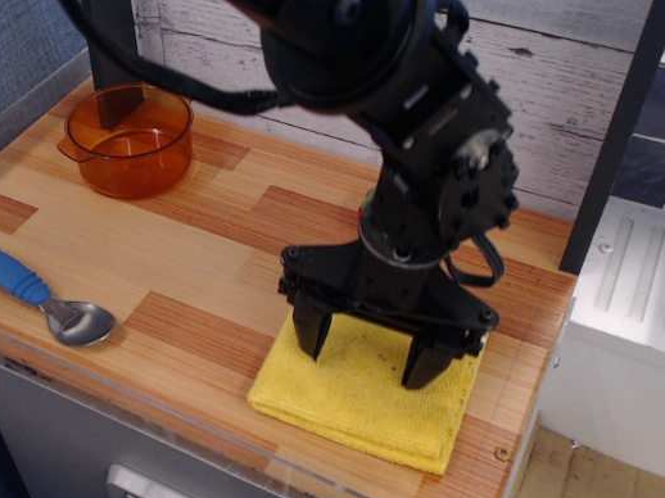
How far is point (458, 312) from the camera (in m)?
0.355
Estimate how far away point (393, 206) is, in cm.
30.6
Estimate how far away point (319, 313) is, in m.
0.374
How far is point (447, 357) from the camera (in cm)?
36.4
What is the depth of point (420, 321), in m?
0.372
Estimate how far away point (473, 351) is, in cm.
37.0
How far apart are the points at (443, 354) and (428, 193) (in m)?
0.103
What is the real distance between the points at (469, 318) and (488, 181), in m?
0.096
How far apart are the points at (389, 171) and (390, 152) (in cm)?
1.4
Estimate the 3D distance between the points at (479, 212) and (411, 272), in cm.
4.7
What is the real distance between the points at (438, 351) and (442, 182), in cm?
10.0
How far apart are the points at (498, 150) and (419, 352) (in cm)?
14.2
